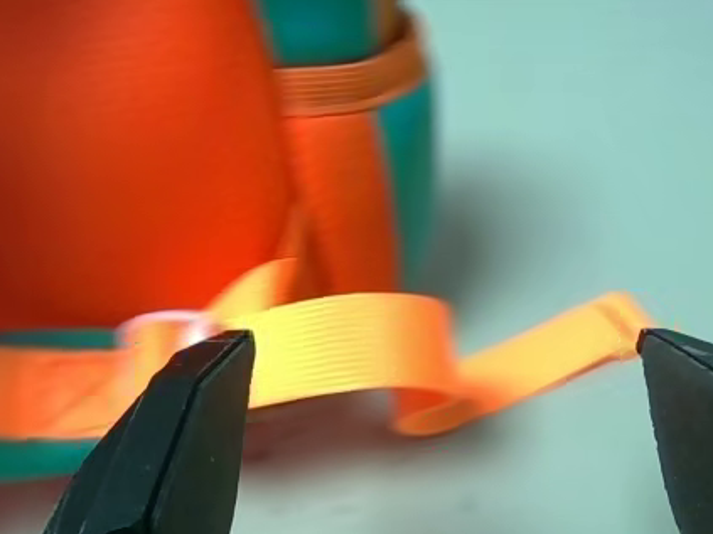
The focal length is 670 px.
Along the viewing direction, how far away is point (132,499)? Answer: 0.078 m
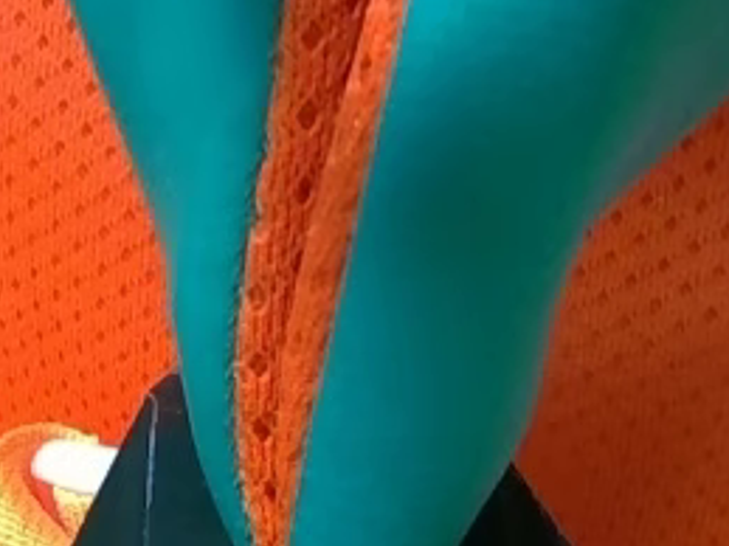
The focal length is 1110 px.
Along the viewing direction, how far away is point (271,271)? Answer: 0.074 m
